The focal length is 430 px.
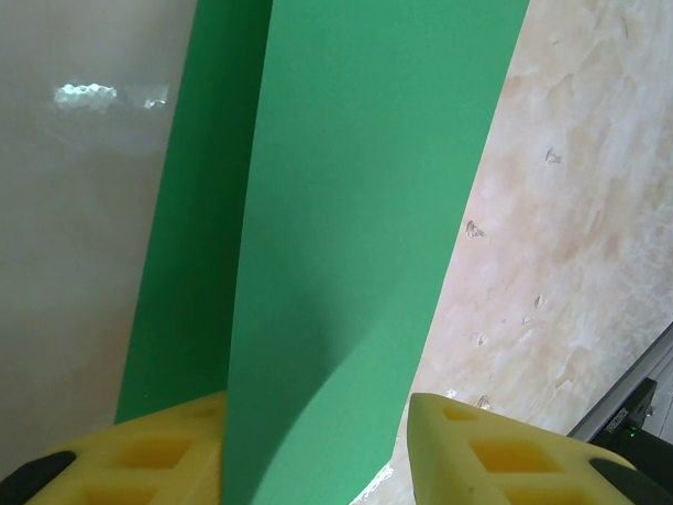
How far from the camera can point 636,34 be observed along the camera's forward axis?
19.0 cm

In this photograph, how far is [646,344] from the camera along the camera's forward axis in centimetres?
41.9

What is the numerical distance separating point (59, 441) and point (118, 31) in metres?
0.074

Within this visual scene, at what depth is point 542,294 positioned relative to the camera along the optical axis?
8.22 inches

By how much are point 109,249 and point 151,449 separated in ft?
0.115

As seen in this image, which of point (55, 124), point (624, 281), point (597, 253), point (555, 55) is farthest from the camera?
point (624, 281)

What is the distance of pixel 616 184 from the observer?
229 mm

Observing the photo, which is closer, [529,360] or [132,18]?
[132,18]

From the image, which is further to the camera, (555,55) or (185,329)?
(555,55)

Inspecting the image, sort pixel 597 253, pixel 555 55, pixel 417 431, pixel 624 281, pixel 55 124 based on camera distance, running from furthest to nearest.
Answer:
pixel 624 281
pixel 597 253
pixel 555 55
pixel 417 431
pixel 55 124

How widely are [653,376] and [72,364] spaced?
584mm

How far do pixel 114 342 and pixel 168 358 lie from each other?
0.45 inches

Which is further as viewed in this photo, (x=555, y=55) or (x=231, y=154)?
(x=555, y=55)

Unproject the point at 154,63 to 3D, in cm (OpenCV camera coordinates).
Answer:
(-3.0, -3.2, 7.1)

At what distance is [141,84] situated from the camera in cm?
7.1

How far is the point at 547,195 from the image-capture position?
18.0cm

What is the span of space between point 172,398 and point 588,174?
200 mm

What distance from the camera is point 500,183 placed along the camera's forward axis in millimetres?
154

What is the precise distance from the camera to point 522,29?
0.135m

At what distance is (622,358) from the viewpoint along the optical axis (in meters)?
0.366

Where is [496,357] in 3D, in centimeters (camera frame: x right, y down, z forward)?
(7.2, 4.7, 19.6)

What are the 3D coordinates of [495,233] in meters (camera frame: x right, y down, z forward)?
(0.059, -0.007, 0.162)

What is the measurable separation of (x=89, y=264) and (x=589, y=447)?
0.088 m
